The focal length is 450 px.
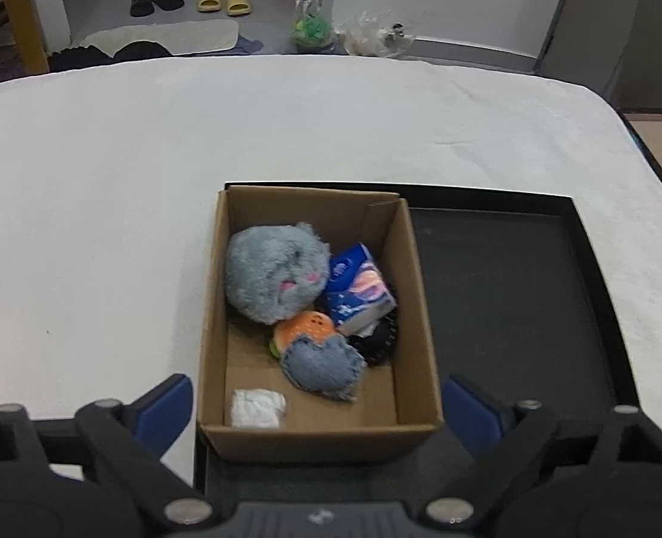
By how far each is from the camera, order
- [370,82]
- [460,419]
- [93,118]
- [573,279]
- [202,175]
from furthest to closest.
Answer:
[370,82]
[93,118]
[202,175]
[573,279]
[460,419]

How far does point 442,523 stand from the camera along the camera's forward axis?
5.6 cm

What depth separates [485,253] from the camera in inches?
18.47

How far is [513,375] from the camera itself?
1.285 ft

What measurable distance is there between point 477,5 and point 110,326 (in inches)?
67.77

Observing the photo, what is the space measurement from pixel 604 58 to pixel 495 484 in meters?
1.71

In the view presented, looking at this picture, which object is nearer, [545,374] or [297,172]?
[545,374]

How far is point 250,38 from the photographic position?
5.229 ft

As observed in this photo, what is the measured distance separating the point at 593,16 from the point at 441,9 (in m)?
0.60

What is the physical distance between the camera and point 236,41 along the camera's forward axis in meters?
1.54

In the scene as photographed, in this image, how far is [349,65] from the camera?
0.69m

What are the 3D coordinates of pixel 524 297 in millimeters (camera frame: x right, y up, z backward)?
(204, -30, -441)

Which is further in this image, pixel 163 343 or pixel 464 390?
pixel 163 343

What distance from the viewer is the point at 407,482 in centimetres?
33.0

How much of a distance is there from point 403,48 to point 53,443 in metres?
1.65

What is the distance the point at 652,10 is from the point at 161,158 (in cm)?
96.0

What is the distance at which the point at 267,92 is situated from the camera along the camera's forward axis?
2.038 feet

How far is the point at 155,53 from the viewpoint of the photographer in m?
1.10

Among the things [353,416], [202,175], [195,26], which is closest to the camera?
[353,416]

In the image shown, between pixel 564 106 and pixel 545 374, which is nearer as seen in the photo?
pixel 545 374

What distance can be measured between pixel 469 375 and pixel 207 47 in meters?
1.56

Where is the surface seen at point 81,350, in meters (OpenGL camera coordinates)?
(-0.234, -0.076, -0.370)

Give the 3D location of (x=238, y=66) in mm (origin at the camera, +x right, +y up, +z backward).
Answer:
(-148, 328, -661)
